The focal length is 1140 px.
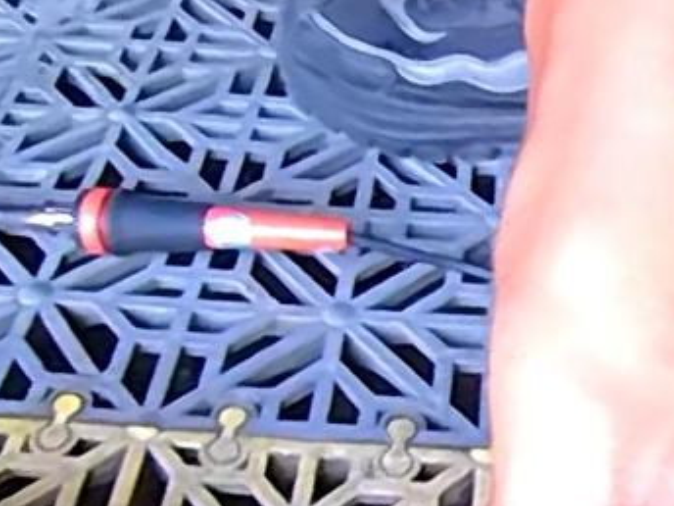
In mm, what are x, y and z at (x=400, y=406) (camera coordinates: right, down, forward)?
(26, 61, 446)

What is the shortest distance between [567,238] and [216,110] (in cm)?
40.4

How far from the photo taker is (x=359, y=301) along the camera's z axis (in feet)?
1.61

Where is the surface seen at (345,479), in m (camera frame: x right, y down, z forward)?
(0.004, 0.085, 0.426)

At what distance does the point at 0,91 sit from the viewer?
0.62m

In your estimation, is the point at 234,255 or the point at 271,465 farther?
the point at 234,255

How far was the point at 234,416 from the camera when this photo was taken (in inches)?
17.62

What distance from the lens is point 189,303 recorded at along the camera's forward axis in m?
0.50

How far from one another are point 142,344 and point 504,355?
0.954 feet

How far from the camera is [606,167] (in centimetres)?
21.8

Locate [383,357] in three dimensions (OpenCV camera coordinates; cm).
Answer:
(2.0, 4.4, 47.0)

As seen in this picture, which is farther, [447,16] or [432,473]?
[447,16]

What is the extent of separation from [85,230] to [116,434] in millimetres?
105

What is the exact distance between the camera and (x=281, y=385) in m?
0.46

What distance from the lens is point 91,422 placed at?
44.9 cm

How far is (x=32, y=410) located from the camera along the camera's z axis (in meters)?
0.46

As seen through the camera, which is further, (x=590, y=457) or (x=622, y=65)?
(x=622, y=65)

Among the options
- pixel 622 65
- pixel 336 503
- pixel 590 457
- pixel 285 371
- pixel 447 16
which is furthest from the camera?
pixel 447 16

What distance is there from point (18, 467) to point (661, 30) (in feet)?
1.02

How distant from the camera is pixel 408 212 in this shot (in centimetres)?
53.4

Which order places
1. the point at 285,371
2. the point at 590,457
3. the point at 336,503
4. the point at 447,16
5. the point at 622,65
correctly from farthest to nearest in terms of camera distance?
the point at 447,16
the point at 285,371
the point at 336,503
the point at 622,65
the point at 590,457

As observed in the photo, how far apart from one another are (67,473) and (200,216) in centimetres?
13.5

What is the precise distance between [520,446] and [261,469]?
0.24 meters
